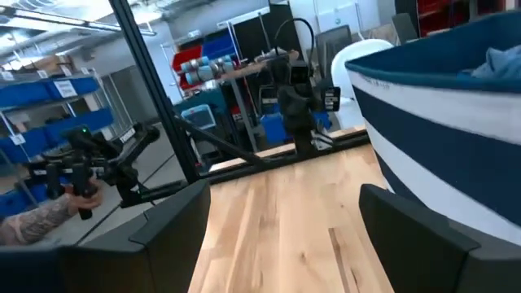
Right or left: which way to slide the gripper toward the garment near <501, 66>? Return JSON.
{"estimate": "right"}
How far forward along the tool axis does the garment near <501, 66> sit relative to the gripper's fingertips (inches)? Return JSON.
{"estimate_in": 9.0}
